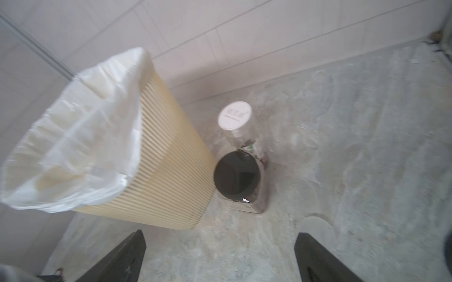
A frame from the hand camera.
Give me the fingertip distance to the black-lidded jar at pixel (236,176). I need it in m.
The Euclidean distance from the gripper fingertips to the black-lidded jar at pixel (236,176) is 0.192 m.
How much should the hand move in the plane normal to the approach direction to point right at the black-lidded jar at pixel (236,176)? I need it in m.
To line the gripper up with the black-lidded jar at pixel (236,176) in its own frame, it should move 0.028 m to the right and 0.080 m down.
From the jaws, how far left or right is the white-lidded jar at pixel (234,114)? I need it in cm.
Compared with the fingertips, the white-lidded jar at pixel (234,114) sits off to the side by 2.5 cm to the right.
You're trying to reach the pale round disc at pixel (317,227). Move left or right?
Relative to my fingers, the pale round disc at pixel (317,227) is on my right.
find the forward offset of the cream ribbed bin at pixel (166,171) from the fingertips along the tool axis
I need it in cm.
In the pointing direction, the distance still to close between the jaws and the cream ribbed bin at pixel (166,171) is 16.1 cm.
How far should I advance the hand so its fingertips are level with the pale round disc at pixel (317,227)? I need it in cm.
The axial distance from the jaws to the pale round disc at pixel (317,227) is 13.4 cm.
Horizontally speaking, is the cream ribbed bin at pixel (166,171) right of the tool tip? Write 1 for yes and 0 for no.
0
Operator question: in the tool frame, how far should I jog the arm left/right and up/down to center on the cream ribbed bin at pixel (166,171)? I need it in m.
Aligning the claw with the cream ribbed bin at pixel (166,171) in the gripper frame takes 0.092 m to the left and 0.062 m down.
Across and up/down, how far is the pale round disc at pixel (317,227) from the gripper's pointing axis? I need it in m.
To center the pale round disc at pixel (317,227) on the tool axis, the gripper moves 0.175 m to the right and 0.154 m down.
